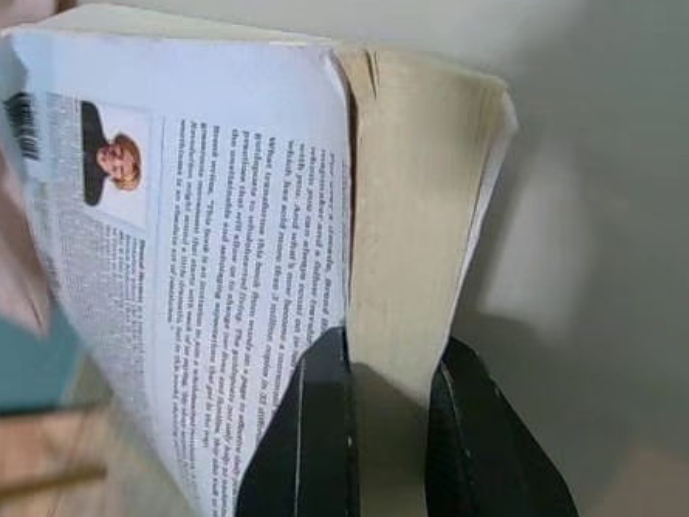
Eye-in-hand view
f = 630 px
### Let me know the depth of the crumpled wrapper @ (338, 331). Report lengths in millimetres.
Not found.

### Locate a book and estimate the distance from the camera (millimetres).
(223, 245), 122 mm

